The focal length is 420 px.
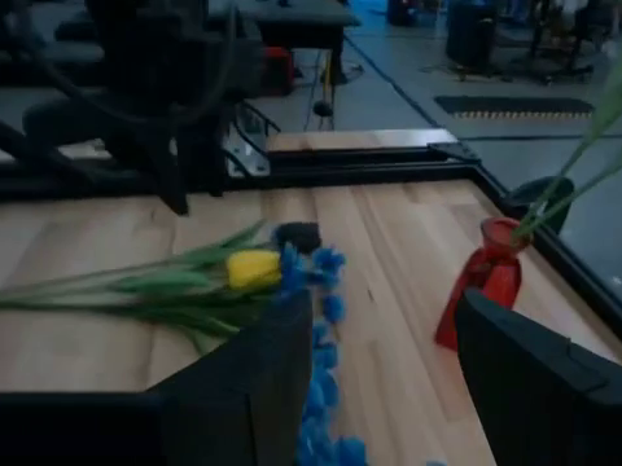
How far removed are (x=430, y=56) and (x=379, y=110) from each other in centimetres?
187.6

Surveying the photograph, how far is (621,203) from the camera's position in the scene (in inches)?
82.68

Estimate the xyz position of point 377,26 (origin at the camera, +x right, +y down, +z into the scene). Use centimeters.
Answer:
(83.2, -256.1, 513.7)

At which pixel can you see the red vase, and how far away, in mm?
(486, 280), 298 mm

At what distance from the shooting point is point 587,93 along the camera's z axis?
3.606m

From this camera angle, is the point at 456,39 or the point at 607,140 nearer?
the point at 607,140

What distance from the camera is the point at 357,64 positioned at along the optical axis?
412.6cm

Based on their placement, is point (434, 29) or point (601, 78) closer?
point (601, 78)

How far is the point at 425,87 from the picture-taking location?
359.6 cm

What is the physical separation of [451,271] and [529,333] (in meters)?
0.353

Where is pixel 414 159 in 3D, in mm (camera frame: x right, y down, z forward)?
(149, -105, 595)

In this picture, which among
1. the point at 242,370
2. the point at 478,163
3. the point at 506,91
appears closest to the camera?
the point at 242,370

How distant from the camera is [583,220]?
195.6 centimetres

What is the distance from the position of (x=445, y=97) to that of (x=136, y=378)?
3538 mm

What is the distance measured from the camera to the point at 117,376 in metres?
0.314

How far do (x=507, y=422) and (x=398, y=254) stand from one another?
364mm

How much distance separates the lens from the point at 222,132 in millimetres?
357

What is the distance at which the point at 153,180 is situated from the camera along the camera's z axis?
329mm
